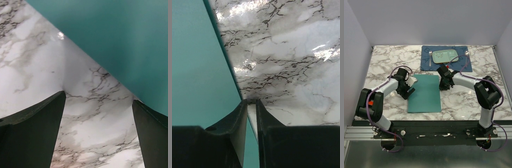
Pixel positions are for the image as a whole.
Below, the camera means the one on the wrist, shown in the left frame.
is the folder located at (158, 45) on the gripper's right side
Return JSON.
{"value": true}
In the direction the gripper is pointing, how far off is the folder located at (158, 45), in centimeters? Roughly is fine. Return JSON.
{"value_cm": 2}
